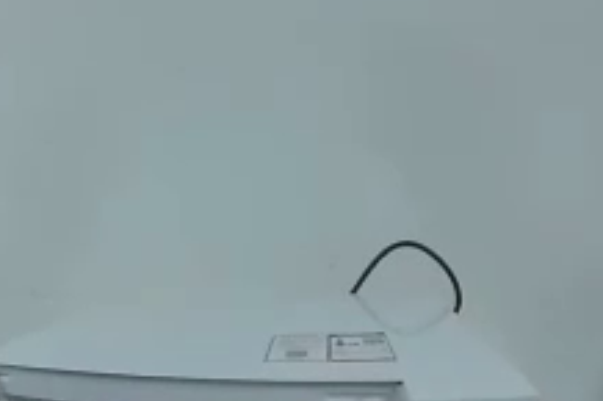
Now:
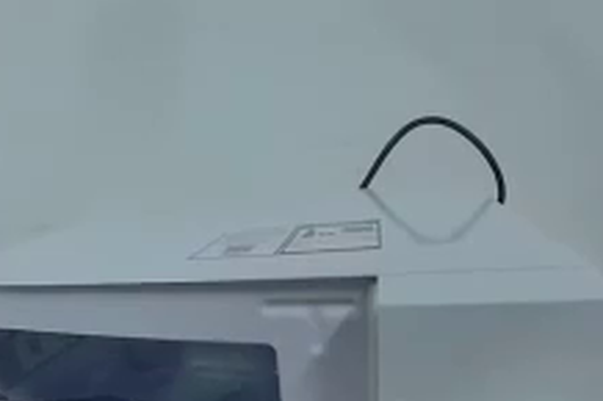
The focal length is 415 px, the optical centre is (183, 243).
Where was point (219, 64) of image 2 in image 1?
[219, 163]
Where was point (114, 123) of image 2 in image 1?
[116, 203]
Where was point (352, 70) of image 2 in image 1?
[335, 179]
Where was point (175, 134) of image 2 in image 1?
[173, 220]
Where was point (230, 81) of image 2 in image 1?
[228, 179]
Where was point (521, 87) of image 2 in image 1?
[474, 201]
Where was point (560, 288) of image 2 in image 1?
[507, 390]
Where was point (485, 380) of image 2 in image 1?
out of view
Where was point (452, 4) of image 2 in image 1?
[422, 129]
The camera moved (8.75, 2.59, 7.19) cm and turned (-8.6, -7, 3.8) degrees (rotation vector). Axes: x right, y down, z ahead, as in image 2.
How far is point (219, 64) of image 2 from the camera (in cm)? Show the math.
Match in image 1: (219, 163)
Lens distortion: too large to triangulate
Estimated depth ≈ 67.6 cm
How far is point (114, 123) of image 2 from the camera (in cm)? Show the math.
Match in image 1: (116, 203)
Lens distortion: small
Corrected for the turn = (116, 203) rotated by (8.6, 7, -3.8) degrees = (162, 143)
Disparity in x = 162 - 114 = 48 px
Pixels from centre = 162 - 183 = -21 px
Depth = (focal length · move right - pixels from centre · move ahead) / disparity = (415 · 8.75 - (-21) · 7.19) / 48 = (3631.25 - (-150.99)) / 48 = 3782.24 / 48 = 78.8 cm
